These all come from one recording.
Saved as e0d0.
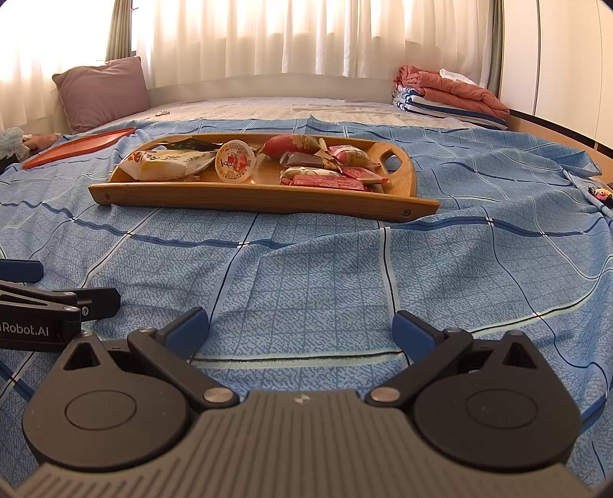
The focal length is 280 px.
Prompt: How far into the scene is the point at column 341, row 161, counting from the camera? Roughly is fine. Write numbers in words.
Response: thirteen inches

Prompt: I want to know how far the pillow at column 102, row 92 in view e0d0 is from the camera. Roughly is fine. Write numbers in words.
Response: forty-two inches

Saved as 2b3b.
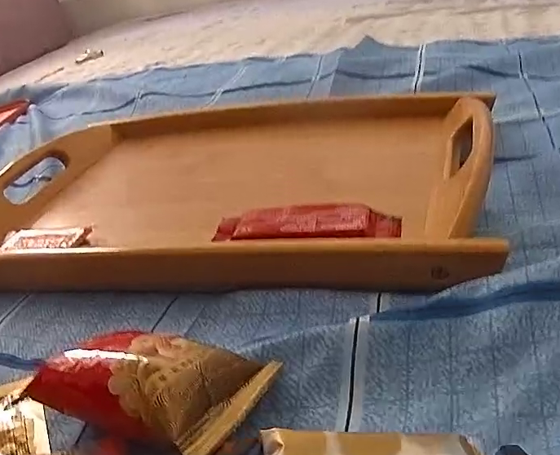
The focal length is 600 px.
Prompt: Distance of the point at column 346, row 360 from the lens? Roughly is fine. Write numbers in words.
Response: nine inches

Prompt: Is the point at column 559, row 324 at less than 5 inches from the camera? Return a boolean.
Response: false

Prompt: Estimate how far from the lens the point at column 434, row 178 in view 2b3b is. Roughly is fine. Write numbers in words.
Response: fourteen inches

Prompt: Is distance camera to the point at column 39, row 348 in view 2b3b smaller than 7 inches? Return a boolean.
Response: false

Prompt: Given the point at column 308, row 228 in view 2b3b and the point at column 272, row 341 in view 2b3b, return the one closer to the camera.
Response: the point at column 272, row 341 in view 2b3b

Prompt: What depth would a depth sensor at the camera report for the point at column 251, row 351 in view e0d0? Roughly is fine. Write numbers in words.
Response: five inches

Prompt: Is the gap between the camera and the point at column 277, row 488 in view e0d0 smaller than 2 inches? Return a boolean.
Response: true

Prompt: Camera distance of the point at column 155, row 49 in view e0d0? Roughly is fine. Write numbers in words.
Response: fifty-one inches

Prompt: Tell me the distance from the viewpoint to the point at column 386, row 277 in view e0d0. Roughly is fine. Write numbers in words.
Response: seven inches

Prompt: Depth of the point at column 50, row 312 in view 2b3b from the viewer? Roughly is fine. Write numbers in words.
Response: twelve inches

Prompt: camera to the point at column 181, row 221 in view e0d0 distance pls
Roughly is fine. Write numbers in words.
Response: nine inches

